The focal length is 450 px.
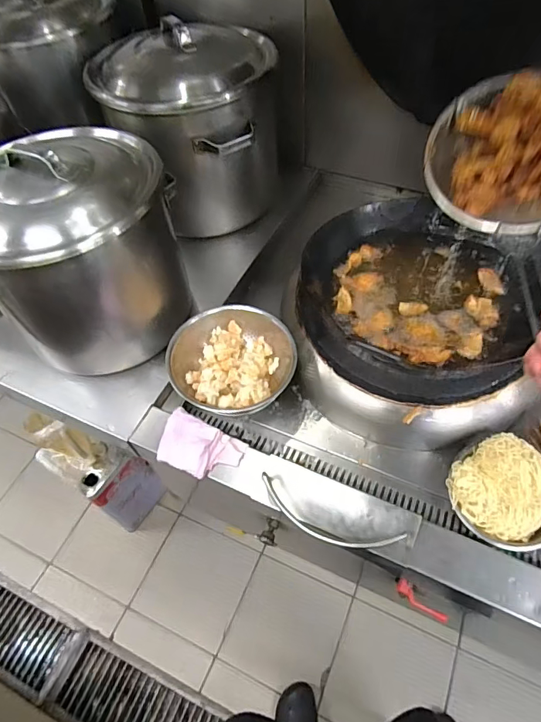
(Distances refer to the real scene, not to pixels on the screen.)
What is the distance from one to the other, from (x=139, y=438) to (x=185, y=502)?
67.1 centimetres

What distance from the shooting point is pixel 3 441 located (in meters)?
1.547

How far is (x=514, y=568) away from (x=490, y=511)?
77 millimetres

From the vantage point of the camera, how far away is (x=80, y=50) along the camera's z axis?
96.3 cm

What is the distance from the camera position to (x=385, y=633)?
114.8cm

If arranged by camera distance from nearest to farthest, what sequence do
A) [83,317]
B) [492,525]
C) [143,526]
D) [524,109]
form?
[524,109] < [492,525] < [83,317] < [143,526]

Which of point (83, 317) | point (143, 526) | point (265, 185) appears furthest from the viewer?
point (143, 526)

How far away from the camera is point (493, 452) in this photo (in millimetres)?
665

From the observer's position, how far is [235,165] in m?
0.978

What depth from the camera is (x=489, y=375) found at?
713 mm

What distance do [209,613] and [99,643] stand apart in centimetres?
29.6

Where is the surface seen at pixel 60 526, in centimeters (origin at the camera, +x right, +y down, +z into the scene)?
(-64.1, 50.7, 137.5)

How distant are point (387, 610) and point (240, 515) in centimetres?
46.7

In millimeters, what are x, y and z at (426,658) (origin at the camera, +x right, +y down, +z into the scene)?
(392, 745, 1114)

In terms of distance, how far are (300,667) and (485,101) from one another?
1.289m

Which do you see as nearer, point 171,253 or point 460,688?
point 171,253

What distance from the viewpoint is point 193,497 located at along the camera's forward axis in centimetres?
137.8

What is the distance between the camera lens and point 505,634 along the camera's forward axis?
1.092 meters

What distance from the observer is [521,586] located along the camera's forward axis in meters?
0.598

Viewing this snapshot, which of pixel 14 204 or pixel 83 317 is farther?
pixel 83 317

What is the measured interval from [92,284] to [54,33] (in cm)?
64.0

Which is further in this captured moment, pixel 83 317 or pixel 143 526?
pixel 143 526

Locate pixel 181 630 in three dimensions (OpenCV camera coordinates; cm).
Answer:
(-23.9, 72.5, 120.6)
